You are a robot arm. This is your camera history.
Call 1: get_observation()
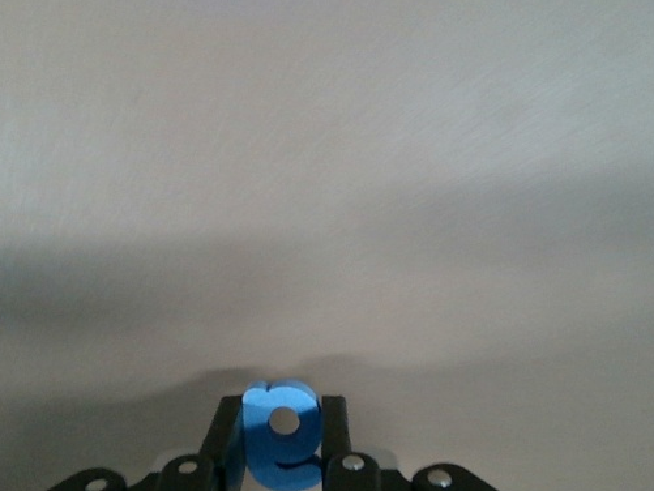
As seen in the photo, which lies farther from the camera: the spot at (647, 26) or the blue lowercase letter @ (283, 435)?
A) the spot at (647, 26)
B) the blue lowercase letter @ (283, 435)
A
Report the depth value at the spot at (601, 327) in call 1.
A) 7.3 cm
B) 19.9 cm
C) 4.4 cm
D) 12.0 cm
B
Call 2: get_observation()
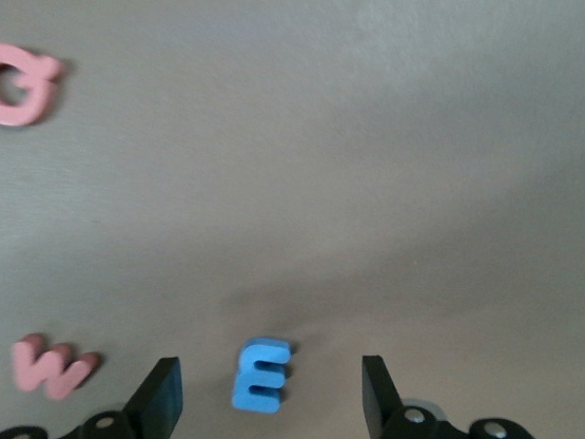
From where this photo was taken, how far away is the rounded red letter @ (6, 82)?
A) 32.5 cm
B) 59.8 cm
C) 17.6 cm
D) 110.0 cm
C
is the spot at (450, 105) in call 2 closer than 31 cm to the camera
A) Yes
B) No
A
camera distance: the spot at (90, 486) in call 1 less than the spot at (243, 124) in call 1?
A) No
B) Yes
B
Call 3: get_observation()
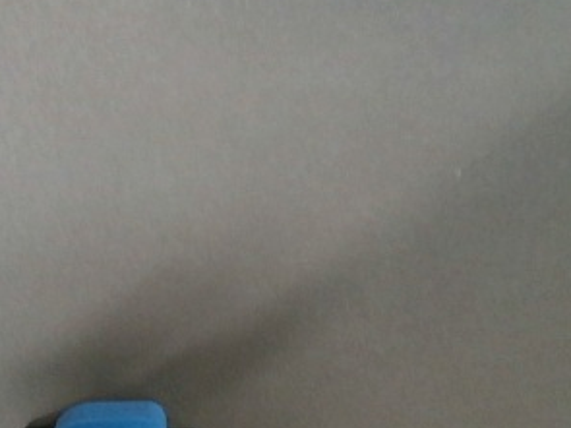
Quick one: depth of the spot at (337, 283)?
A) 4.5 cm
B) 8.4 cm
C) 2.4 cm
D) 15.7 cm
D
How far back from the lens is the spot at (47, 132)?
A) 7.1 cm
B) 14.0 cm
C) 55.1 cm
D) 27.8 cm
B
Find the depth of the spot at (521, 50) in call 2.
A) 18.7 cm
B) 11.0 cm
A
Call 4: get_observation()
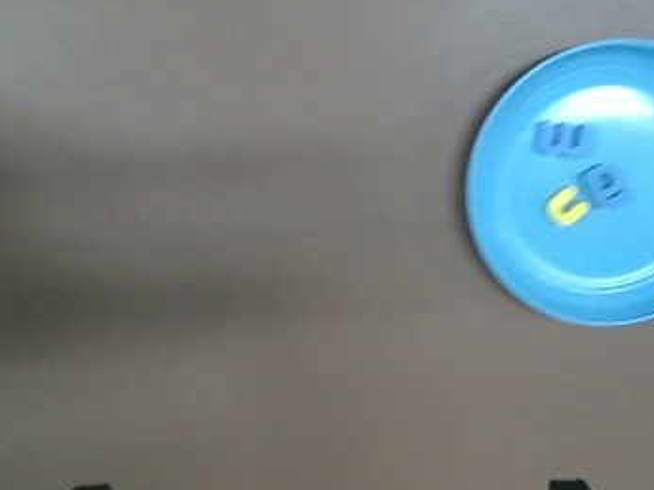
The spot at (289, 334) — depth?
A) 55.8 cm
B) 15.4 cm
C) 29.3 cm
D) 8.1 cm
A
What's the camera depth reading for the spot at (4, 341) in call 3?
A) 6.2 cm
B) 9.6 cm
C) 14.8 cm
C
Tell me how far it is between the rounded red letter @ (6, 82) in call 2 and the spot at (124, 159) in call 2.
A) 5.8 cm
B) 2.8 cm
A
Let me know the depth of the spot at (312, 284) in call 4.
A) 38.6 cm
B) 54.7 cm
B
